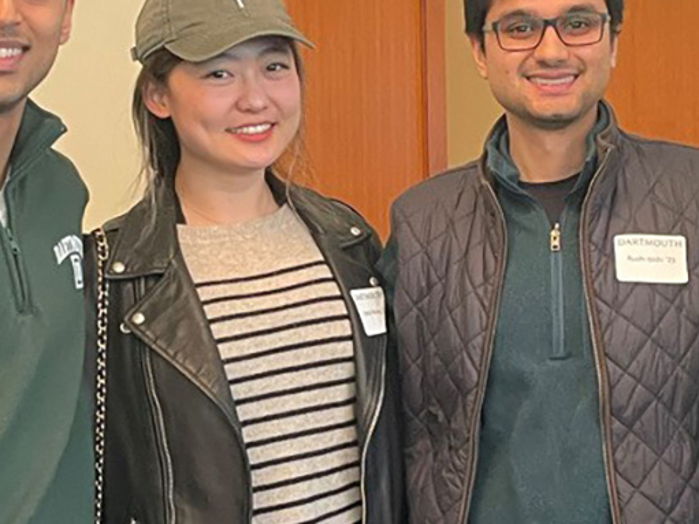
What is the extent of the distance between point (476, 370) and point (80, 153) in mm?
3161

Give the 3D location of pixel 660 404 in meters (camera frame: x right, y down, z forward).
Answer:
(0.39, 0.18, 1.79)

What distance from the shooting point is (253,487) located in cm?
178

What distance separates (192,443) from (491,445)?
15.1 inches

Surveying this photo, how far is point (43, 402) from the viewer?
1.57m

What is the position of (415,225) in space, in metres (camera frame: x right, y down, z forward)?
(0.09, -0.05, 1.97)

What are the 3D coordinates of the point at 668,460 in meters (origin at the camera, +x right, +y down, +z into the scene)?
(0.40, 0.25, 1.79)

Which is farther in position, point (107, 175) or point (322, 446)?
point (107, 175)

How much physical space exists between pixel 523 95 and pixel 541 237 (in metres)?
0.19

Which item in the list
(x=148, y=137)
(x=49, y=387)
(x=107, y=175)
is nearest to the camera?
(x=49, y=387)

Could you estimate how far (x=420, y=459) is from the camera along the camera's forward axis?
1914 millimetres

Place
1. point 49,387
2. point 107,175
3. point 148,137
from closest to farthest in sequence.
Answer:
1. point 49,387
2. point 148,137
3. point 107,175

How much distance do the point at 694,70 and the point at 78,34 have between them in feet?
6.45

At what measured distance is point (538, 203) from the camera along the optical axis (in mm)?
1887

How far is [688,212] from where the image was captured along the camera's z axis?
1.86 metres

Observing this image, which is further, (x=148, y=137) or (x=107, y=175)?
(x=107, y=175)

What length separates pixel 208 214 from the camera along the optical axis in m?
1.91

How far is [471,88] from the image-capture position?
20.7 ft

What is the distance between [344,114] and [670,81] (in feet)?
3.77

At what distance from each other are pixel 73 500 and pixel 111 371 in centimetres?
23

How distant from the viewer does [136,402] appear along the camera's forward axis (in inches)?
70.3

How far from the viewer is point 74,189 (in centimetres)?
176
